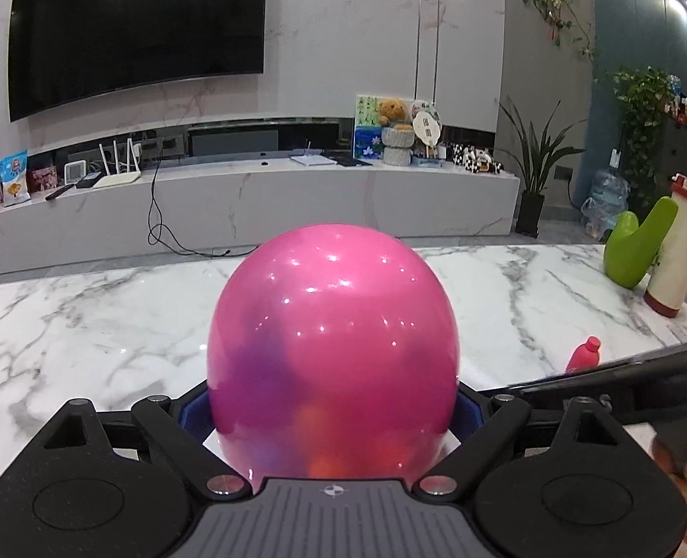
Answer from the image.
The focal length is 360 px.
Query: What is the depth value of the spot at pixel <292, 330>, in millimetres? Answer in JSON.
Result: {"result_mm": 90}
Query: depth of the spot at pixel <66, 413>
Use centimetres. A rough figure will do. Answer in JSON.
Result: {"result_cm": 7}
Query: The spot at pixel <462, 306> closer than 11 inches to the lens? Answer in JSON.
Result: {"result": false}
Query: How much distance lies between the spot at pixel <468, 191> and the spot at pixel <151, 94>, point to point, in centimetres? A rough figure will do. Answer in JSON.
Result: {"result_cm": 146}
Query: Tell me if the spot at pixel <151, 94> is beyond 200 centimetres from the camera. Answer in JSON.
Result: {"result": false}
